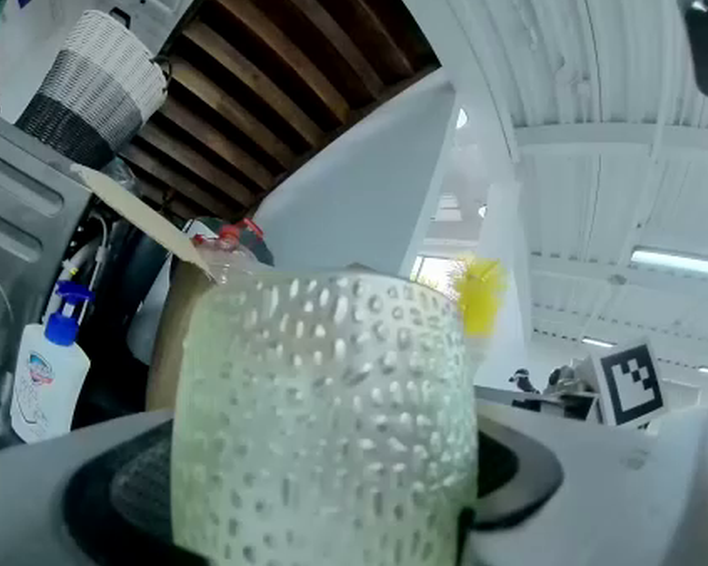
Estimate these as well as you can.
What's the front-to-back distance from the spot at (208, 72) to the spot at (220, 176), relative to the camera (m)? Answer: 0.61 m.
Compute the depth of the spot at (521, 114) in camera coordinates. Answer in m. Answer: 1.38 m.
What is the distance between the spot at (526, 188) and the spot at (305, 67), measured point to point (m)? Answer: 1.86 m.
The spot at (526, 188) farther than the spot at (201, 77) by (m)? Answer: 0.64 m.
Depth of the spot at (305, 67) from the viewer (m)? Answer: 1.27 m.
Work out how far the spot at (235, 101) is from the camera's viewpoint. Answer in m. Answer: 1.39 m.
